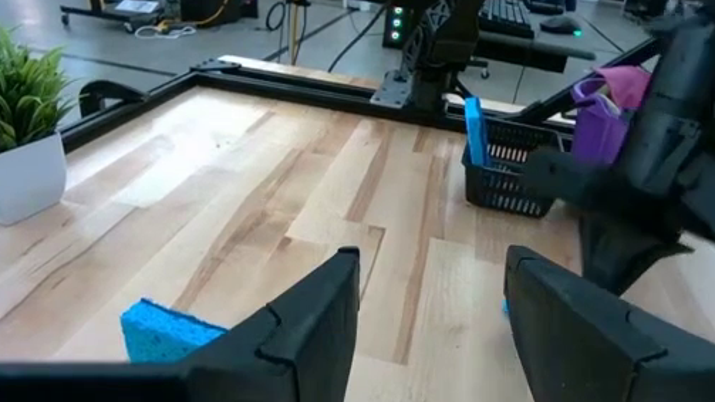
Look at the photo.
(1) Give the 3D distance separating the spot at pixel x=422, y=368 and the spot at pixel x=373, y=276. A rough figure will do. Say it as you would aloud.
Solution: four inches
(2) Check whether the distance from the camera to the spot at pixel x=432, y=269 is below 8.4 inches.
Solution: no
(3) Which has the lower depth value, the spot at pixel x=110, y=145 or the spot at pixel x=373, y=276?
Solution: the spot at pixel x=373, y=276
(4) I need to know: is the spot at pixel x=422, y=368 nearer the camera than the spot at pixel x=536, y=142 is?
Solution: yes
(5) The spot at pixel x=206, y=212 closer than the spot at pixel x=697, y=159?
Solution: no
